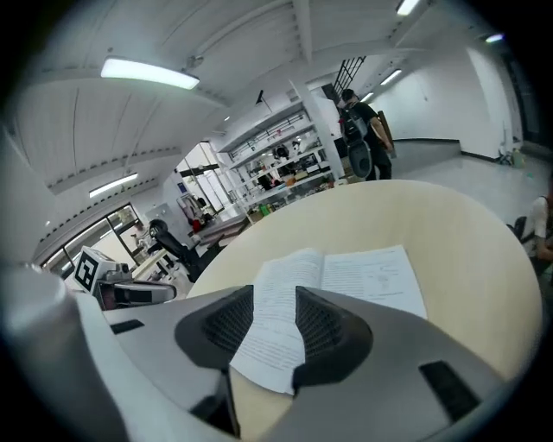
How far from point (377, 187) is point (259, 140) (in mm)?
2617

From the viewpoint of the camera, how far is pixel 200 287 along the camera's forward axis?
42.4 centimetres

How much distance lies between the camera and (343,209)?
44.4 cm

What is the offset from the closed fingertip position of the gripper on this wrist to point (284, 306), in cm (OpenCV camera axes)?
(2.8, 10.6, 11.8)

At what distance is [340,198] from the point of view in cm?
53.2

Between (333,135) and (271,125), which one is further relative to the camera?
(333,135)

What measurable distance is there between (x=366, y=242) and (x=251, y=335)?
315 millimetres

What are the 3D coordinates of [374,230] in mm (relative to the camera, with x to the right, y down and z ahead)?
(257, 15, 283)

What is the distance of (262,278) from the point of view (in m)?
0.33

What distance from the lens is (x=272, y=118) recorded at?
1.94 metres

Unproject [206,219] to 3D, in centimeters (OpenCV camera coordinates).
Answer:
(-285.9, -18.9, 523.4)

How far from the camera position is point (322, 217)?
46.4cm

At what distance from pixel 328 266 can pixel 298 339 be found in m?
0.16

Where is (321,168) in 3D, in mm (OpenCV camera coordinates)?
(835, -959, 2077)

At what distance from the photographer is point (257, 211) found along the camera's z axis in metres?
2.77

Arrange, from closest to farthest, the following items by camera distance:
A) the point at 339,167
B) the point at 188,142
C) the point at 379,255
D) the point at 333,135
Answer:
1. the point at 379,255
2. the point at 339,167
3. the point at 188,142
4. the point at 333,135

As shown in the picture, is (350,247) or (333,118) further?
(333,118)

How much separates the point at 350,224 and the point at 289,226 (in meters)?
0.24

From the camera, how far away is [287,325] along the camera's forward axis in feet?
0.62

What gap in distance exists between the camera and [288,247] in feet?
1.33

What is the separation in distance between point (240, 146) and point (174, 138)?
1712mm

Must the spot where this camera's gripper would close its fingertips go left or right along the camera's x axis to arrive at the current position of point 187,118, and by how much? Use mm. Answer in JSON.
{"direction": "left", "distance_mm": 1820}

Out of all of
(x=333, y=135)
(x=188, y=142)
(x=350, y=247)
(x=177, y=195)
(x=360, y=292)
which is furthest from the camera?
(x=177, y=195)

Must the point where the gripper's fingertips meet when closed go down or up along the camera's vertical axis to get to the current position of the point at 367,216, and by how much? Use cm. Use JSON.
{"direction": "up", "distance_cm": 7.7}

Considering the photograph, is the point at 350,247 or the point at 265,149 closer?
the point at 350,247

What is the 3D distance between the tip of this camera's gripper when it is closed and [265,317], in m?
0.17

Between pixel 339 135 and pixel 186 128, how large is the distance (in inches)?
171.18
